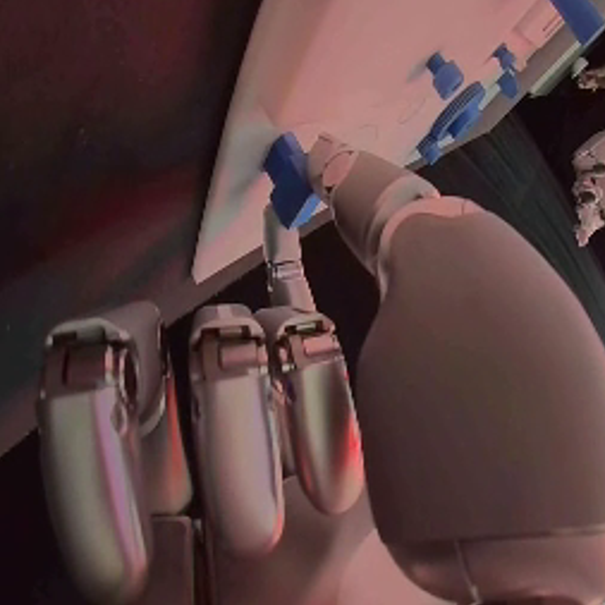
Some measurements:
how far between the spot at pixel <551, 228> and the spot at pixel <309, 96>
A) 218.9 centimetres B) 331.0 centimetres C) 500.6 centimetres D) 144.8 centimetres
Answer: A
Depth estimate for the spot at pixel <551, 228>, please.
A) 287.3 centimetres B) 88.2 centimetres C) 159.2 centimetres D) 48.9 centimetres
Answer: C
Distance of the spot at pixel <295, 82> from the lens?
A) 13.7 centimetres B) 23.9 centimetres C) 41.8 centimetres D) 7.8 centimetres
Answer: D
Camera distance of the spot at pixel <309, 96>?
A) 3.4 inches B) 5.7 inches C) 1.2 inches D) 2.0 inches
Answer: A
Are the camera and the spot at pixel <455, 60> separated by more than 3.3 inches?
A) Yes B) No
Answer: A
